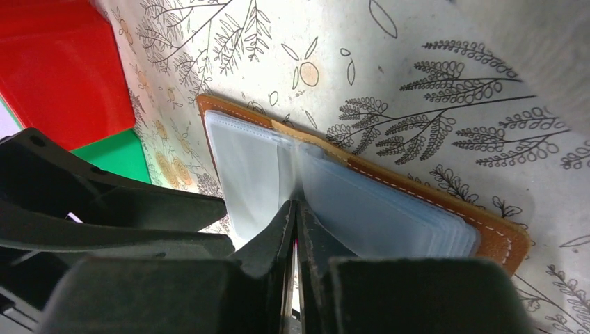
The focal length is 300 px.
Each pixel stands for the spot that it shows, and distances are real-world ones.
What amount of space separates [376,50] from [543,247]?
0.073 metres

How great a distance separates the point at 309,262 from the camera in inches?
2.90

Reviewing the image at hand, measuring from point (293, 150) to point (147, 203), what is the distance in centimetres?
10.7

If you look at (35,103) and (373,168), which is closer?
(373,168)

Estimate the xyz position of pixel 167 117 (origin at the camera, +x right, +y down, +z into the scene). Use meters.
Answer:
(-0.101, -0.041, 0.231)

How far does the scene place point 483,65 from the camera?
0.072 m

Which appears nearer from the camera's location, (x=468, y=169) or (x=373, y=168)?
(x=468, y=169)

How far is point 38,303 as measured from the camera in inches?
5.15

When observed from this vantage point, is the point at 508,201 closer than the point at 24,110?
Yes

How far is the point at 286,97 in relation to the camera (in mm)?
126

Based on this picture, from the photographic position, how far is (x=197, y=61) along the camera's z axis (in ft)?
0.531

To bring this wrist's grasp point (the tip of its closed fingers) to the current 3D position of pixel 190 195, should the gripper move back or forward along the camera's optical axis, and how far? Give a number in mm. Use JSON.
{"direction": "forward", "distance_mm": 39}

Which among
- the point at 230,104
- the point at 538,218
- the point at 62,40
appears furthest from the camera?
the point at 62,40

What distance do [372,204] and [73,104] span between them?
248 mm

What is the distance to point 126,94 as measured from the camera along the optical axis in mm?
267

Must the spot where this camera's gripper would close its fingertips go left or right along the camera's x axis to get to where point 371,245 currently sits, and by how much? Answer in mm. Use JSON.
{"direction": "right", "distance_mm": 29}

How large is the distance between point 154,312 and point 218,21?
5.26 inches

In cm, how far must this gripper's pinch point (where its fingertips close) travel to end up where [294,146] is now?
3.5

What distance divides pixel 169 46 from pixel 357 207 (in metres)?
0.145

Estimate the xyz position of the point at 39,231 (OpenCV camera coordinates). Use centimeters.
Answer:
(-10.8, 2.6, 12.5)

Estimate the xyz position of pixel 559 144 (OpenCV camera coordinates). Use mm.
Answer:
(61, -6, 69)

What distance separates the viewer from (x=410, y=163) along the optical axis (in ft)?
0.326

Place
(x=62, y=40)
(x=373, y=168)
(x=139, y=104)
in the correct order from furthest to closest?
(x=139, y=104)
(x=62, y=40)
(x=373, y=168)

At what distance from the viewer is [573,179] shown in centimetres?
7.0

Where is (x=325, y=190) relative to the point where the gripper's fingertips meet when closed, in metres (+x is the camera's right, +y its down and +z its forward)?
(0.012, -0.010, -0.025)

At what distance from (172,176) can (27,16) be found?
154mm

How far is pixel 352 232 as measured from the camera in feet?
0.399
